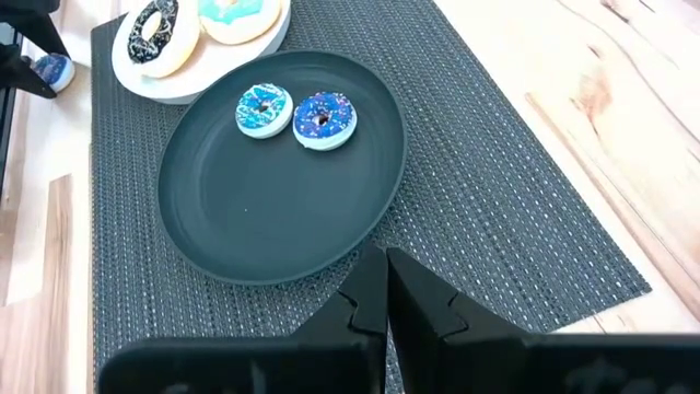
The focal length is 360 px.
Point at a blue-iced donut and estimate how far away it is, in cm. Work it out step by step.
Position in the image: (324, 114)
Endpoints: (293, 121), (357, 121)
Size in pixels = 357 - 293 = 64 px
Physical size ≈ 4.9 cm
Depth = focal length × physical size / size in pixels = 360 × 4.9 / 64 = 27.6 cm
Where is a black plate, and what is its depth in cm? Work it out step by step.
Position in the image: (270, 204)
Endpoints: (179, 251), (384, 83)
Size in pixels = √((384 - 179)² + (251 - 83)²) = 265 px
Physical size ≈ 19.1 cm
Depth = focal length × physical size / size in pixels = 360 × 19.1 / 265 = 25.9 cm
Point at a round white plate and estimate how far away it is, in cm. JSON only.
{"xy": [217, 58], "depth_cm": 35.1}
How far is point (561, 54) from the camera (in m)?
0.276
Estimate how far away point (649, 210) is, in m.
0.218
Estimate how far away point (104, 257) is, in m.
0.292
